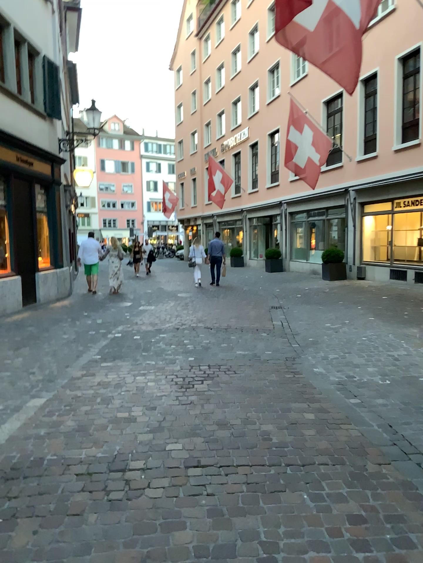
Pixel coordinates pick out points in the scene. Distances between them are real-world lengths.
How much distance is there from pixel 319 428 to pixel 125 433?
55.1 inches

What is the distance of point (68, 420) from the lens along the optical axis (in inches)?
144

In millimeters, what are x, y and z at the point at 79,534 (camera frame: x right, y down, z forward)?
(-617, 1220, 2211)

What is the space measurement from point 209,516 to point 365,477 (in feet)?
3.22

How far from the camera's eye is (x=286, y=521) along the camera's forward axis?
89.1 inches

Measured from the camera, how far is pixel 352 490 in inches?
100

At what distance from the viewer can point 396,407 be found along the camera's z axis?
12.6 ft

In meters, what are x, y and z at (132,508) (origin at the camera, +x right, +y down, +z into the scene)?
(-0.40, 1.19, 2.40)

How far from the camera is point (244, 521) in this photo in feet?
7.43

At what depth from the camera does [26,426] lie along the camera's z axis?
3570mm

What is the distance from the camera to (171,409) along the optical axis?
3.84 meters

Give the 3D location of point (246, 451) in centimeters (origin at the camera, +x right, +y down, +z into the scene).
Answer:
(23, 114, 305)

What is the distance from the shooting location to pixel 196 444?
3.16 meters

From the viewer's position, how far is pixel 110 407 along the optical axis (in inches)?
154
